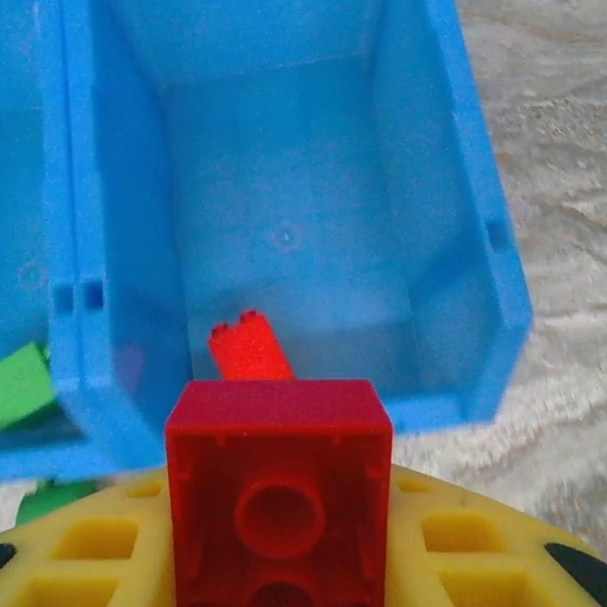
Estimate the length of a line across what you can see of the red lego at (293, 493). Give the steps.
Physical size ~ 3.0 cm
Endpoints: (171, 493), (387, 493)
Size in the image = 387 - 171 = 216 px
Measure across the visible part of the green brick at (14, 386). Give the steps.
Physical size ~ 3.3 cm
Endpoints: (2, 359), (28, 417)
Size in the image = sqrt((28 - 2)**2 + (417 - 359)**2) = 64 px
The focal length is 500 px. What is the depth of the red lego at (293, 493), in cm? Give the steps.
Depth = focal length * physical size / size in the image = 500 * 3.0 / 216 = 6.9 cm
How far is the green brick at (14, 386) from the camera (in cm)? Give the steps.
Depth = focal length * physical size / size in the image = 500 * 3.3 / 64 = 25.8 cm
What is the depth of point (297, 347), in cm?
27.3
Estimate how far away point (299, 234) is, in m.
0.285
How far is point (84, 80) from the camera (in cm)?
18.9
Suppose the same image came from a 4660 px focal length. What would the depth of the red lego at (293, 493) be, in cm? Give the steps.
Depth = focal length * physical size / size in the image = 4660 * 3.0 / 216 = 64.7 cm
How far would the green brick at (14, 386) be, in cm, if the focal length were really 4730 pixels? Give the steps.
Depth = focal length * physical size / size in the image = 4730 * 3.3 / 64 = 243.9 cm
